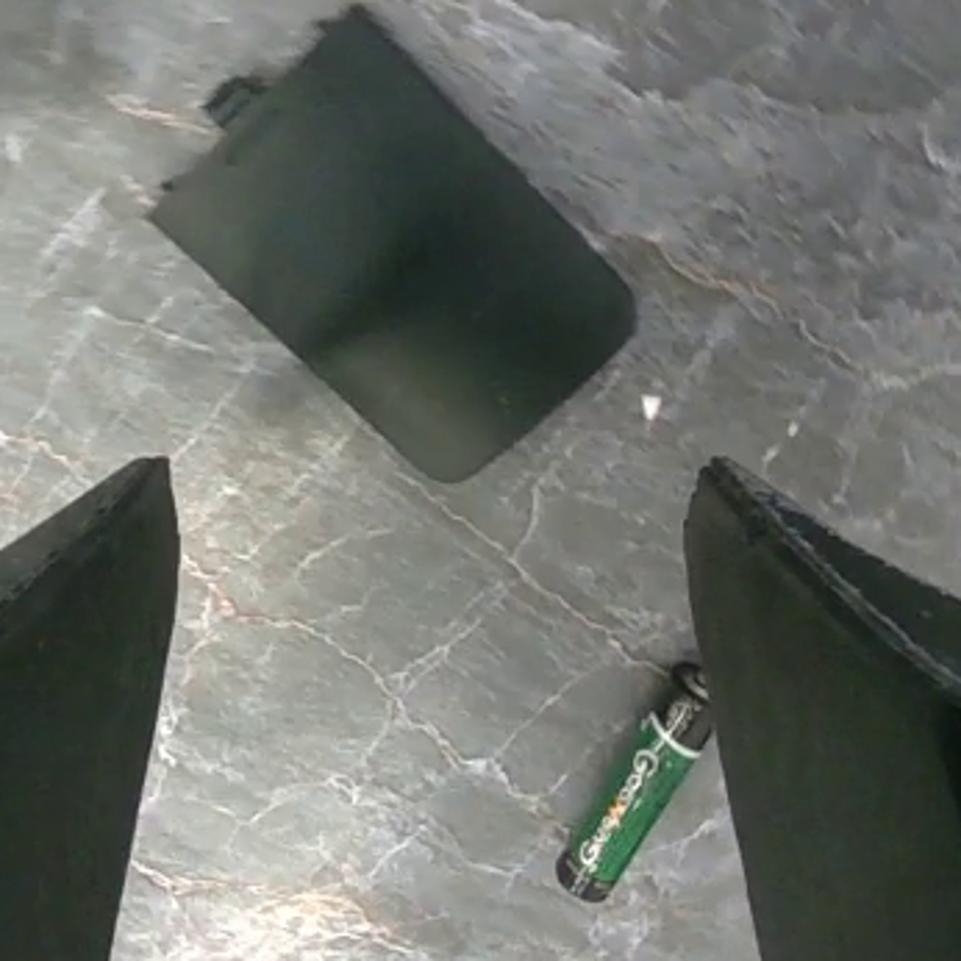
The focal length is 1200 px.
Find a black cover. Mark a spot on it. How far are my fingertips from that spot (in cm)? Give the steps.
Where the fingertips would meet: pixel (431, 481), depth ≈ 15.0 cm
Black cover: pixel (356, 215), depth ≈ 15.8 cm
Forward = object depth - fingertip depth = 15.8 - 15.0 = 0.8 cm
Right of the fingertips ≈ -1.0 cm
Down from the fingertips ≈ -3.4 cm
Total distance = √(forward² + right² + down²) = √(0.8² + (-1.0)² + (-3.4)²) = 3.6 cm
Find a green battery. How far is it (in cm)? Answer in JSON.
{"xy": [673, 731], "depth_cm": 17.9}
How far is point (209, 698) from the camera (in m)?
0.188
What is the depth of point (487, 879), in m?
0.200
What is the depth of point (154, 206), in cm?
15.8
